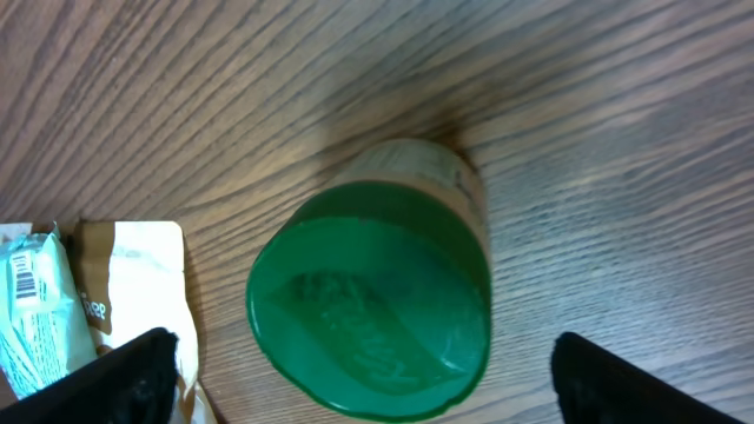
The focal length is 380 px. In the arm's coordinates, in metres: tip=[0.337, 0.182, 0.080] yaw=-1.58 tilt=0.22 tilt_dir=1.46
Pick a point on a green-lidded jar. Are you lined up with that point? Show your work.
Green-lidded jar: at (368, 289)
Spot straight below the gripper: (375, 342)
Gap right in the image ≈ -0.001 m
Gap up in the image ≈ 0.015 m
Image right, in the arm's axes = (cos(yaw), sin(yaw)) = (cos(-1.58), sin(-1.58)) = (-0.009, -1.000)
Image up, in the arm's axes = (-sin(yaw), cos(yaw)) = (1.000, -0.009)
Move = gap right * image right + gap up * image up = -0.001 * (-0.009, -1.000) + 0.015 * (1.000, -0.009) = (0.015, 0.001) m
New position = tip + move = (0.337, 0.182) + (0.015, 0.001) = (0.352, 0.183) m
Distance to move = sqrt(0.015^2 + 0.001^2) = 0.015 m
Lined up (within 0.02 m)? 0.015 < 0.02, so yes
